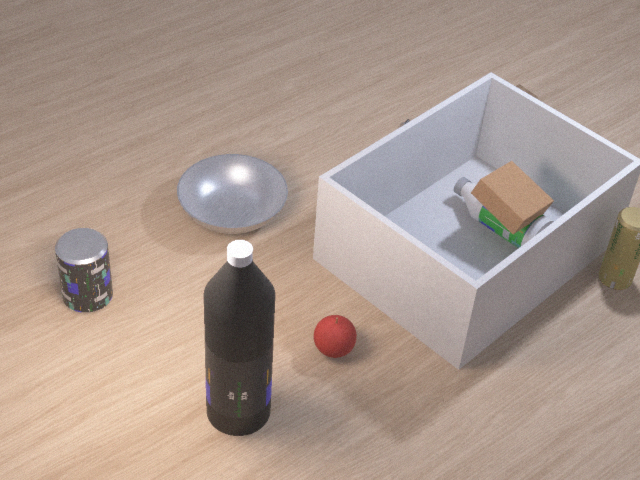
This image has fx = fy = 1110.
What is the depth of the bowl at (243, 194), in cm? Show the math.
Real size: about 17.6 cm
Opposite edges: (177, 194), (287, 194)
Size in pixels = 287 - 177 = 110 px
Distance from the camera = focal length * real size / size in pixels = 1110 * 17.6 / 110 = 177.6 cm
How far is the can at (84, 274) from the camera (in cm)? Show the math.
Real size: about 12.6 cm
Opposite edges: (79, 228), (89, 312)
Size in pixels = sqrt((89 - 79)^2 + (312 - 228)^2) = 85 px
Distance from the camera = focal length * real size / size in pixels = 1110 * 12.6 / 85 = 164.5 cm
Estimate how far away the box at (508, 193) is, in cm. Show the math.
Real size: about 9.9 cm
Opposite edges: (488, 174), (534, 218)
Size in pixels = sqrt((534 - 488)^2 + (218 - 174)^2) = 64 px
Distance from the camera = focal length * real size / size in pixels = 1110 * 9.9 / 64 = 171.7 cm
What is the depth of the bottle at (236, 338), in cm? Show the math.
Real size: about 8.4 cm
Opposite edges: (205, 338), (273, 338)
Size in pixels = 273 - 205 = 68 px
Distance from the camera = focal length * real size / size in pixels = 1110 * 8.4 / 68 = 137.1 cm
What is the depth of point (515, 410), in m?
1.547
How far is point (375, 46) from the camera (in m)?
2.165
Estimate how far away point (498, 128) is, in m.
1.866
